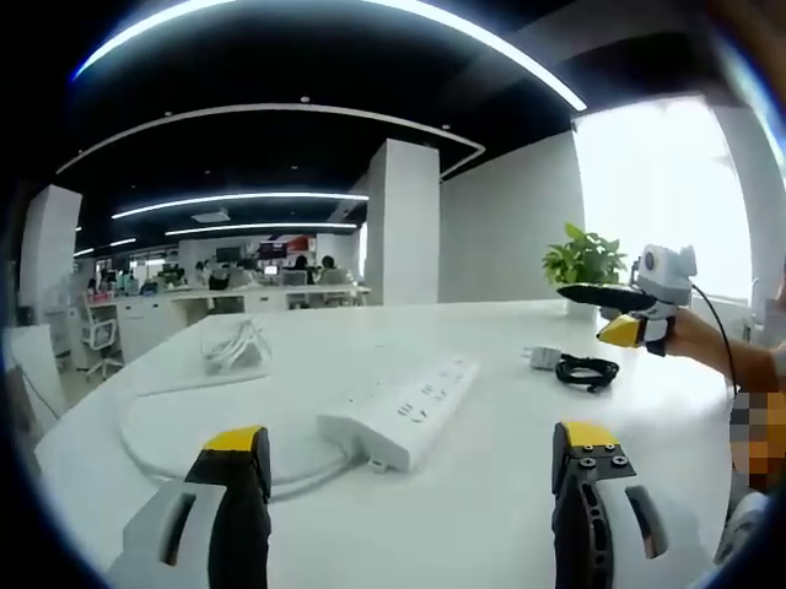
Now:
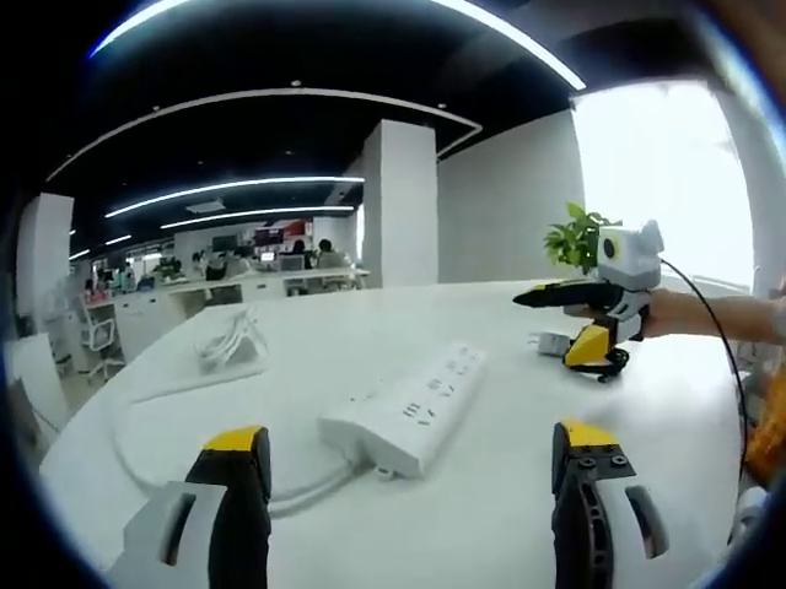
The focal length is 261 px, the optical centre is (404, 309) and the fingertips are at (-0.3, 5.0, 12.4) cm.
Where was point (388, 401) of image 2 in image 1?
[384, 402]
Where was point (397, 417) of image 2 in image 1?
[392, 415]
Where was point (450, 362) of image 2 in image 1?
[443, 371]
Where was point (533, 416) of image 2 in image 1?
[526, 421]
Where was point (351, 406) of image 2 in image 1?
[350, 406]
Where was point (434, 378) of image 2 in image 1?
[427, 384]
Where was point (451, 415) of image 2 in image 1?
[443, 416]
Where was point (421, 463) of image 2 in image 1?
[413, 457]
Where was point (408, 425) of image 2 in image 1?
[402, 422]
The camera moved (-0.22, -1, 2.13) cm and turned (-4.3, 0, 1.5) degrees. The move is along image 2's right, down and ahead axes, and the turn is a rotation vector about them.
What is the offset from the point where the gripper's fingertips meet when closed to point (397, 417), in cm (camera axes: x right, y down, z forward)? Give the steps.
Match in image 1: (392, 415)
Lens distortion: small
Corrected for the turn = (392, 415) rotated by (4.3, 0, -1.5) degrees = (395, 393)
Parallax in y = 393 − 417 = -24 px
Pixels from centre = 393 − 309 = 84 px
Depth = (focal length × move down − pixels from centre × move ahead) ÷ parallax = (261 × (-1) − 84 × 2.13) ÷ (-24) = (-261 − 178.92) ÷ (-24) = -439.92 ÷ (-24) = 18.3 cm
Right of the camera ≈ -0.6 cm
Down from the camera ≈ 8.1 cm
From the fingertips = (right, down, depth) − fingertips = (-0.6, 8.1, 18.3) − (-0.3, 5.0, 12.4) = (-0.3, 3.1, 5.9) cm
Between the fingers? no
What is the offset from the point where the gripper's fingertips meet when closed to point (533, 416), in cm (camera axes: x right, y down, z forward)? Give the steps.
Match in image 1: (526, 421)
Lens distortion: significant, but it mostly cancels in the depth
Corrected for the turn = (526, 421) rotated by (4.3, 0, -1.5) degrees = (525, 395)
Parallax in y = 395 − 416 = -21 px
Pixels from centre = 395 − 309 = 86 px
Depth = (focal length × move down − pixels from centre × move ahead) ÷ parallax = (261 × (-1) − 86 × 2.13) ÷ (-21) = (-261 − 183.18) ÷ (-21) = -444.18 ÷ (-21) = 21.2 cm
Right of the camera ≈ 12.3 cm
Down from the camera ≈ 10.2 cm
From the fingertips = (right, down, depth) − fingertips = (12.3, 10.2, 21.2) − (-0.3, 5.0, 12.4) = (12.6, 5.2, 8.8) cm
Between the fingers? no
